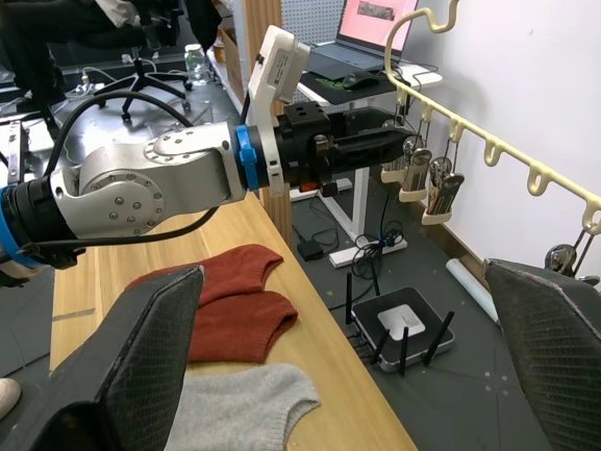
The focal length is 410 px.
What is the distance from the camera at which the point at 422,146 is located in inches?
11.67

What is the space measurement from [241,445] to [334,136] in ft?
0.905

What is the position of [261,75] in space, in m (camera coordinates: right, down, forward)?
(-0.026, -0.103, 0.279)

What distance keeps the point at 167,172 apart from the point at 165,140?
34mm

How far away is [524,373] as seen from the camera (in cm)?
8.7

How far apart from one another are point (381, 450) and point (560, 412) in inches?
12.94

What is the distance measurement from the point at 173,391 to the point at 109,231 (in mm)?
223

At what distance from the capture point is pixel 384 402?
0.392m

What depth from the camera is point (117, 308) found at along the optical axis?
0.077 metres

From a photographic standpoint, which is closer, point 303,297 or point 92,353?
point 92,353

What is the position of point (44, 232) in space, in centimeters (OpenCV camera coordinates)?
(-16.9, 0.5, 26.9)

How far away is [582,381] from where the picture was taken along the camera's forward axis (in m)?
0.067

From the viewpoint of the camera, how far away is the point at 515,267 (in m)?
0.095

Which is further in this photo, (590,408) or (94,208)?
(94,208)

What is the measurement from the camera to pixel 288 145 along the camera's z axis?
29.0 cm

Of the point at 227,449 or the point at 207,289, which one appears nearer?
the point at 227,449

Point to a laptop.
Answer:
[377,20]

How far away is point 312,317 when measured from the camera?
47.4 centimetres
